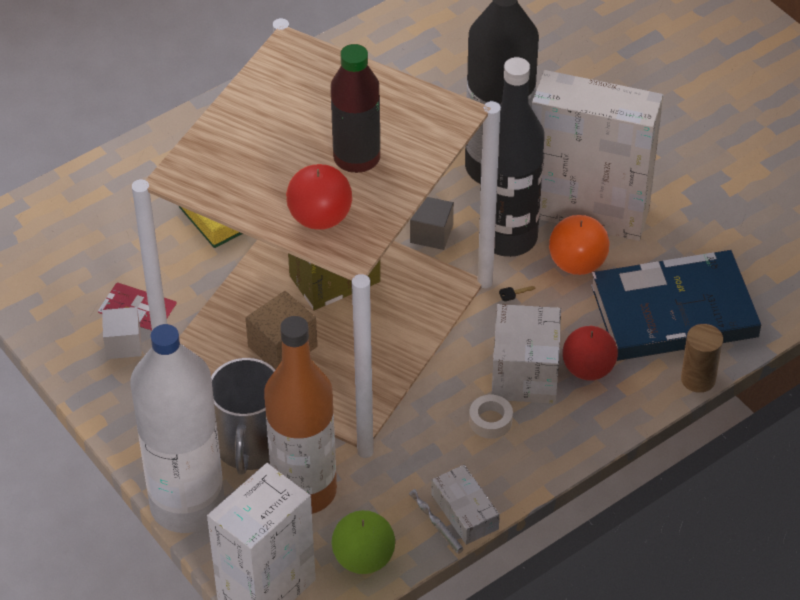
- the bottle at column 355, row 112 breadth: 0.05 m.
- width of the cylinder: 0.04 m.
